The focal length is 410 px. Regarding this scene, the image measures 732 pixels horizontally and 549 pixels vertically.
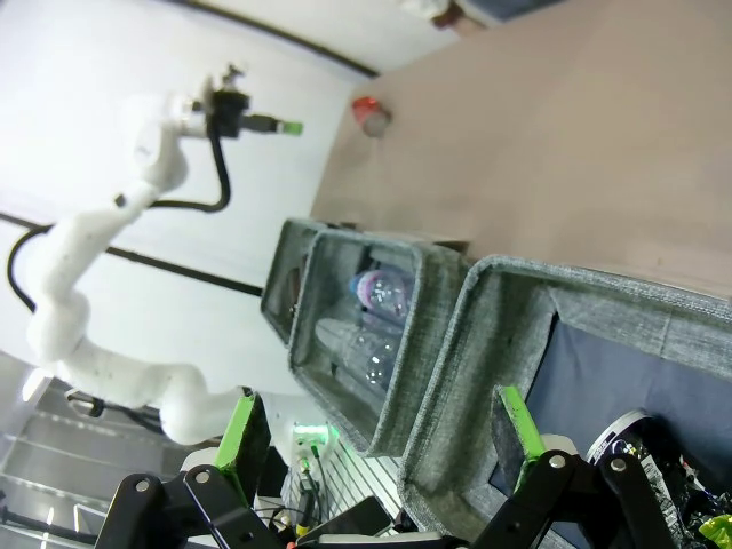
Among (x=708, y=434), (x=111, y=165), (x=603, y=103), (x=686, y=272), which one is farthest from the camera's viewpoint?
(x=111, y=165)

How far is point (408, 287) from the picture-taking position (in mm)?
512

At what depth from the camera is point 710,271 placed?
0.217 meters

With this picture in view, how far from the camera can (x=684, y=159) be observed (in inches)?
9.67

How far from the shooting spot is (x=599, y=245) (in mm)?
311

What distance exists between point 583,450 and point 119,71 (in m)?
1.650

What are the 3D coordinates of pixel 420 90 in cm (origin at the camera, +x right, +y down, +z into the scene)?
(9.3, -33.4, 67.2)

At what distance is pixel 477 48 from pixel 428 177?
8.48 inches

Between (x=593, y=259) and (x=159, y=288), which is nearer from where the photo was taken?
(x=593, y=259)

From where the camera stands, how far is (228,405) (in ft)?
2.828

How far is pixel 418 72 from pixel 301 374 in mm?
563

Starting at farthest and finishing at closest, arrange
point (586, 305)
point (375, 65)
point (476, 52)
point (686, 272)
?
point (375, 65)
point (476, 52)
point (586, 305)
point (686, 272)

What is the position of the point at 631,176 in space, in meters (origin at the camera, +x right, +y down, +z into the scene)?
(0.220, -0.088, 0.291)

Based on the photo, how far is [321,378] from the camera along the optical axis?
60.7 centimetres

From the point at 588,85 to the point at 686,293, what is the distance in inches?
10.81

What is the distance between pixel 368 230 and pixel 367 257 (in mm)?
98

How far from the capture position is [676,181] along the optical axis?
9.88 inches

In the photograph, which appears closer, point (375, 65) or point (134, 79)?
point (134, 79)

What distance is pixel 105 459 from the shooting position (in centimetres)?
264.3

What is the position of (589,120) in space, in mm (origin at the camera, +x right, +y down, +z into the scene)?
(212, -155, 339)

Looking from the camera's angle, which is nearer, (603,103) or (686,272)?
(686,272)

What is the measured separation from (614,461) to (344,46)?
1.795m

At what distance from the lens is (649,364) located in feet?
0.790
